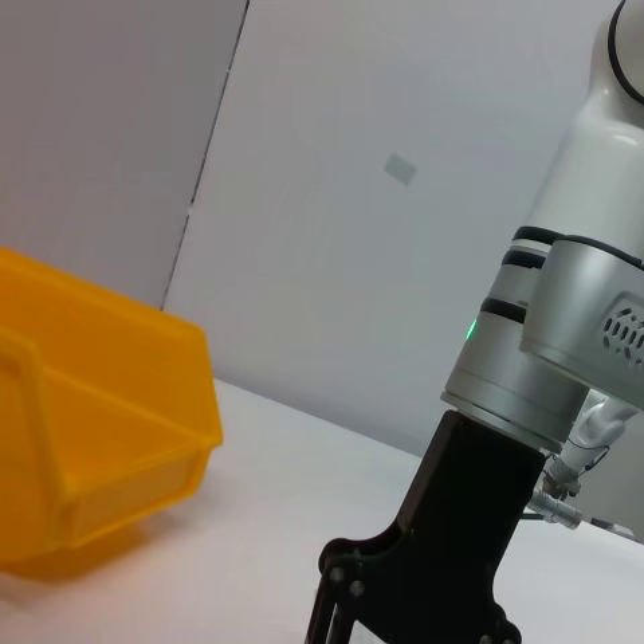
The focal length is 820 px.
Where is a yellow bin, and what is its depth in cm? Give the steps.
Location: (93, 444)
Edges: (111, 291), (111, 560)
Apparent size = 560 − 291 = 269 px
True size ≈ 16.4 cm
Depth = focal length × true size ÷ apparent size = 820 × 16.4 ÷ 269 = 50.0 cm
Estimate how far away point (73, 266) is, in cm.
70.0
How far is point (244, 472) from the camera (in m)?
0.628
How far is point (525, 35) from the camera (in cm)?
78.8
